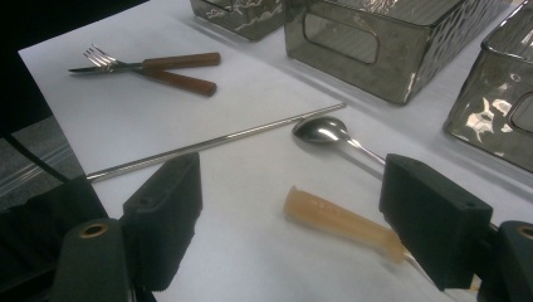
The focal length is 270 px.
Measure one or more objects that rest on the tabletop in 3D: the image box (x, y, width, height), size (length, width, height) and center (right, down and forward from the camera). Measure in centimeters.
- tan handled tool: [284, 187, 123, 76]; [7.7, 1.9, 1.5]; [4.9, 4.9, 17.9] cm

